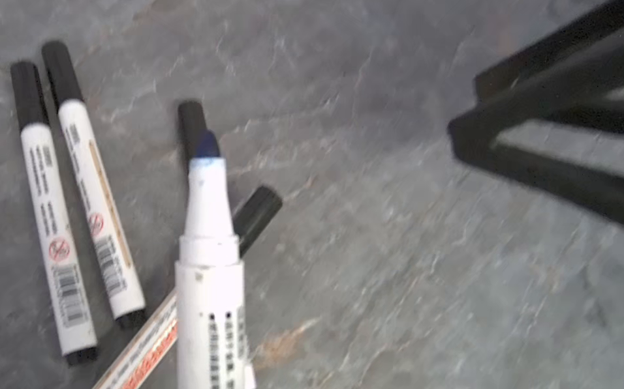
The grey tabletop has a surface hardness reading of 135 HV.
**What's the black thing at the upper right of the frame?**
It's an angular black frame-like piece with open gaps, probably part of the gripper.

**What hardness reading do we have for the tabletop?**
The tabletop's hardness reading is 135 HV.

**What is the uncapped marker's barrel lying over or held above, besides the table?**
Another marker

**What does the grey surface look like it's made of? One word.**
Stone

**Depth to the blue-tipped pen @ (209, 321), please. Measure in centimetres.**
Roughly 8.1 cm.

**Where along the depth axis is the surface at (230, 386), counting from the camera? Measure in centimetres.**
I'd say 8.2 cm.

**Checking: how far is the surface at (512, 347) from my camera right now? Measure in centimetres.**
Close to 24.9 cm.

**So how far away from us is the surface at (336, 290) in this picture? Measure in centimetres.**
Close to 22.3 cm.

